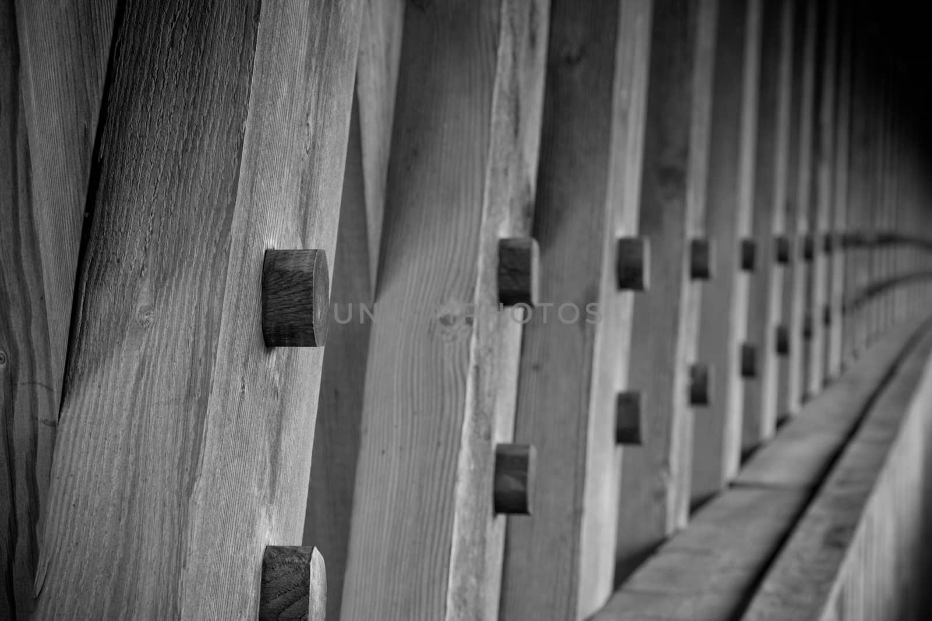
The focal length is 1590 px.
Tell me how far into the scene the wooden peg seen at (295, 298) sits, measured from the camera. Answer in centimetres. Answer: The depth is 82.7 cm.
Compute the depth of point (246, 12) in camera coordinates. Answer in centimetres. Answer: It's about 82.0 cm away.
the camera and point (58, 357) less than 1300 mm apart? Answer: yes
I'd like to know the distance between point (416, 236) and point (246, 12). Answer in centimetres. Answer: It comes to 22.1 cm.
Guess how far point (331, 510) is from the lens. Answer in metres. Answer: 0.998 m or so.
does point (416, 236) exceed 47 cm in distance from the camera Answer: yes
